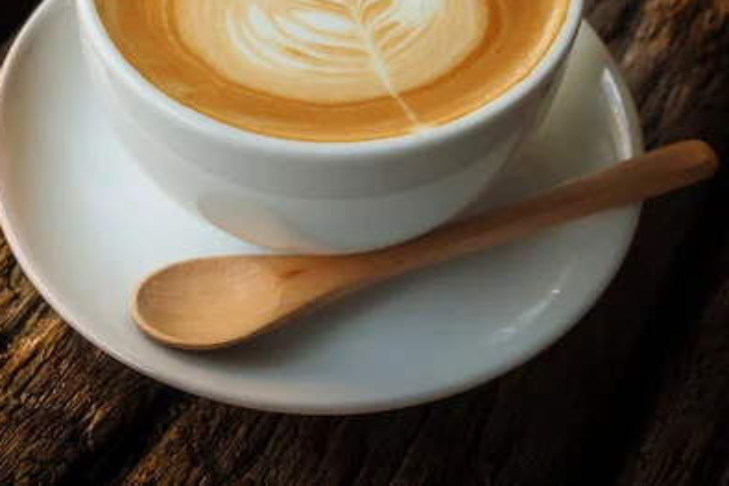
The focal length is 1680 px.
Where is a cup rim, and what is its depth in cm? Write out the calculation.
Location: (299, 145)
Opposite edges: (78, 12), (576, 30)
Span in pixels = √((576 − 78)² + (30 − 12)²) = 498 px
Actual span ≈ 10.4 cm
Depth = focal length × actual span / span in pixels = 1680 × 10.4 / 498 = 35.1 cm
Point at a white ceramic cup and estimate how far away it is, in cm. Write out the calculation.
Location: (334, 170)
Opposite edges: (135, 159), (561, 65)
Span in pixels = √((561 − 135)² + (159 − 65)²) = 436 px
Actual span ≈ 9.3 cm
Depth = focal length × actual span / span in pixels = 1680 × 9.3 / 436 = 35.8 cm
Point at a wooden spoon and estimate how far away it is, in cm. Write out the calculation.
Location: (325, 279)
Opposite edges: (137, 324), (713, 163)
Span in pixels = √((713 − 137)² + (324 − 163)²) = 598 px
Actual span ≈ 13.4 cm
Depth = focal length × actual span / span in pixels = 1680 × 13.4 / 598 = 37.6 cm
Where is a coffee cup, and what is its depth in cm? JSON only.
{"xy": [334, 15], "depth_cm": 37.6}
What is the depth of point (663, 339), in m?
0.40
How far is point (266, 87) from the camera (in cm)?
35.9
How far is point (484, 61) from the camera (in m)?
0.36
